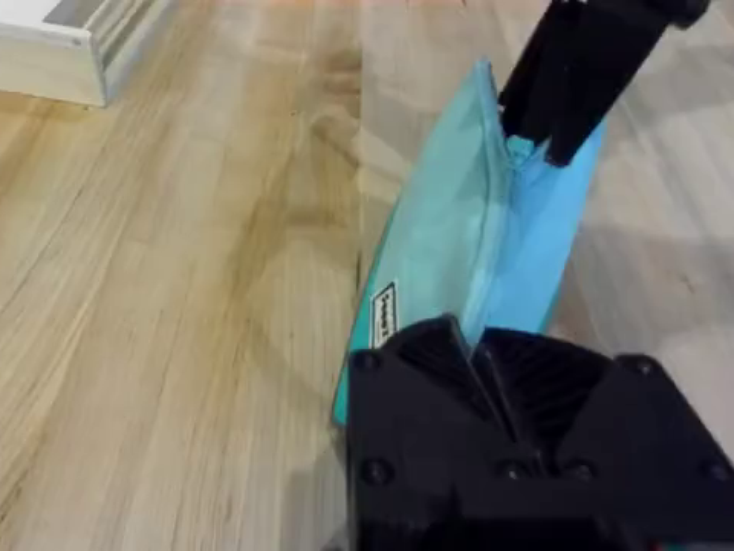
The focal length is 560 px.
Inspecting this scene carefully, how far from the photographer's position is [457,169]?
0.852ft

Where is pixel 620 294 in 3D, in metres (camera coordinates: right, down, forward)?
(0.153, 0.012, 0.347)

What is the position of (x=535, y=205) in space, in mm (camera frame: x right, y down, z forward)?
(73, -30, 248)

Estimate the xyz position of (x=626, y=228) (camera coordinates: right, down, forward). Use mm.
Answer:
(175, -31, 387)

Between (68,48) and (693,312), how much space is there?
1.399 feet

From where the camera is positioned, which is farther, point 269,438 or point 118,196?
point 118,196

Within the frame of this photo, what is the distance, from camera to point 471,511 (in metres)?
0.091

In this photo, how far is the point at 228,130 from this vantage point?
39.1 centimetres

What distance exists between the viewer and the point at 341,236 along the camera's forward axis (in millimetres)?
342

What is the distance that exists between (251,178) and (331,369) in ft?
0.490

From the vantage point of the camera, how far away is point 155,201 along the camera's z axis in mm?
337

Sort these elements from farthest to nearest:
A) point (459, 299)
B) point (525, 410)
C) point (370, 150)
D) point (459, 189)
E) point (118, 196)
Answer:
1. point (370, 150)
2. point (118, 196)
3. point (459, 189)
4. point (459, 299)
5. point (525, 410)

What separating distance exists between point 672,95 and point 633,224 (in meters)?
0.200

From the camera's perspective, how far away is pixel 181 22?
0.474 m

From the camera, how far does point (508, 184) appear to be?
0.236 meters

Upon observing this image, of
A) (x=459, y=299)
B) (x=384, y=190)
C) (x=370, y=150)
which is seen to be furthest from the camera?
(x=370, y=150)

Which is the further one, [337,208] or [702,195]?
[702,195]

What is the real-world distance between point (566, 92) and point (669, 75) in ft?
1.333

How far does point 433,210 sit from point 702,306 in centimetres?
20.4

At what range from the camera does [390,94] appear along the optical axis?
45.1 centimetres

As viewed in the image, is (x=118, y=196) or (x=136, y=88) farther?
(x=136, y=88)

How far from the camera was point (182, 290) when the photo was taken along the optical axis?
0.299 meters

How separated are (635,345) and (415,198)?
0.511ft
